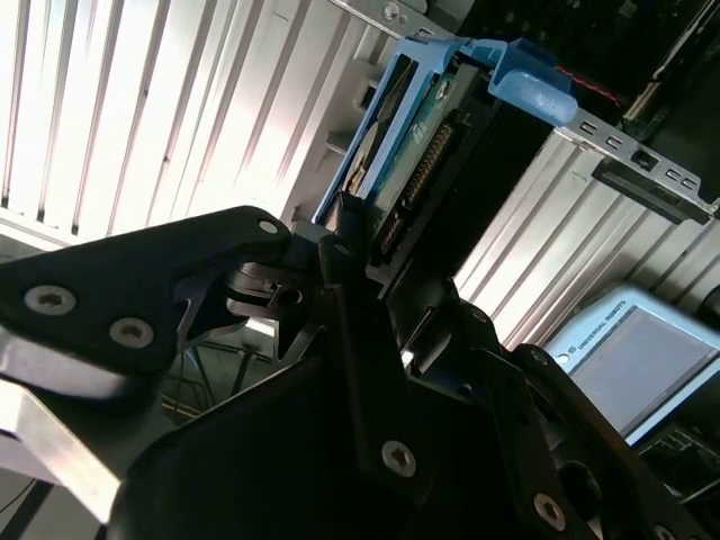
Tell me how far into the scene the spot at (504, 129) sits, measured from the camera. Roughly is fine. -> 11 centimetres.
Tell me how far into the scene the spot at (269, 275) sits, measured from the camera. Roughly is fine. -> 11 centimetres.
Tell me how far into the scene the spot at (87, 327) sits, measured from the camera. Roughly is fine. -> 7 centimetres.
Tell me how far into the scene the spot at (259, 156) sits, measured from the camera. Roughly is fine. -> 49 centimetres.
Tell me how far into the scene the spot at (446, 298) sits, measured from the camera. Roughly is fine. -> 13 centimetres.
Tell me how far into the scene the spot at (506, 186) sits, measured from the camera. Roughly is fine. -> 12 centimetres.
